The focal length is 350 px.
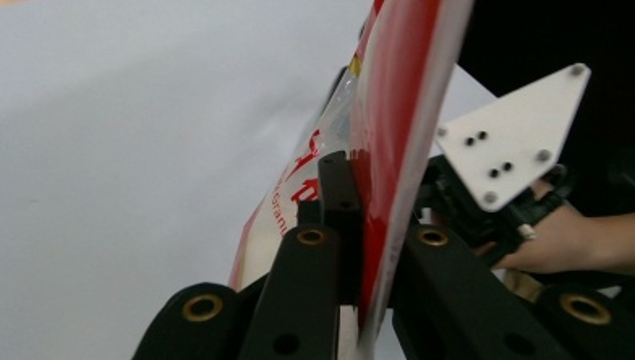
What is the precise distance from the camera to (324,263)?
6.7 cm

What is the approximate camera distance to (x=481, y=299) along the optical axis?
0.058 meters

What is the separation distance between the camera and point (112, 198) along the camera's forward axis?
0.254 m

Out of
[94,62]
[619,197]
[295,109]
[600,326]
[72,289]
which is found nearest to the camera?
[600,326]

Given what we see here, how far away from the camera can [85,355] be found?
0.207m

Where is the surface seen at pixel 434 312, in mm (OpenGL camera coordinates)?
(20, -23, -60)

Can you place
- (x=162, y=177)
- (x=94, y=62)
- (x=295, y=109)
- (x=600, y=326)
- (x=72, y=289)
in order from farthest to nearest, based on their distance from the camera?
(x=295, y=109)
(x=94, y=62)
(x=162, y=177)
(x=72, y=289)
(x=600, y=326)

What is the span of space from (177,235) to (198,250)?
19 mm

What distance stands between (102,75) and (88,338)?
20.9 cm

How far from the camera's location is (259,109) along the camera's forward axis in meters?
0.347

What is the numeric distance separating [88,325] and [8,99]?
0.179m

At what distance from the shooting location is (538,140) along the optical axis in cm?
18.0

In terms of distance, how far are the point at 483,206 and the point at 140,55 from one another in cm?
31.3

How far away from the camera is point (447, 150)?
0.640 feet

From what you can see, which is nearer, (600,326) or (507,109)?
(600,326)

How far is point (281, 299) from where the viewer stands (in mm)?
59

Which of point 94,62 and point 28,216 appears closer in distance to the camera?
point 28,216

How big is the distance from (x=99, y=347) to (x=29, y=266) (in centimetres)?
6.7

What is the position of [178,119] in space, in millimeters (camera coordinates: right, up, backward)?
(-121, 53, -306)

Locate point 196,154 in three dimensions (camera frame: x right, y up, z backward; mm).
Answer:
(-103, 21, -297)

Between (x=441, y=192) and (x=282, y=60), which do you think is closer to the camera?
(x=441, y=192)

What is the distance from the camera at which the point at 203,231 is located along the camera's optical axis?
27.0 centimetres

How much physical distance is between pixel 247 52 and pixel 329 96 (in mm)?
101
